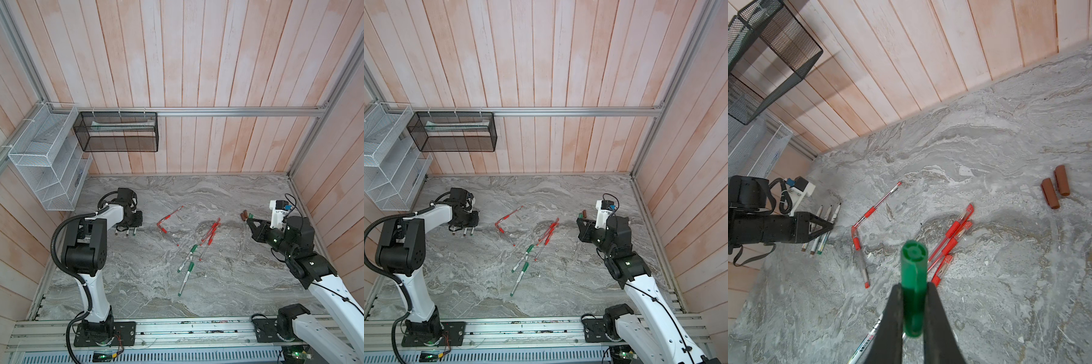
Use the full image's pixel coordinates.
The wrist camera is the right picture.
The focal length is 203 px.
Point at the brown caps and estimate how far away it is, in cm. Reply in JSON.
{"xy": [1050, 193], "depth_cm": 28.0}
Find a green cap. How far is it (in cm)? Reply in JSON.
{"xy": [913, 274], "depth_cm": 8.1}
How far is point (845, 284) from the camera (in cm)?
42.2
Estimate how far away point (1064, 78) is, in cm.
37.2
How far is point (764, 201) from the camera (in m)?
0.420
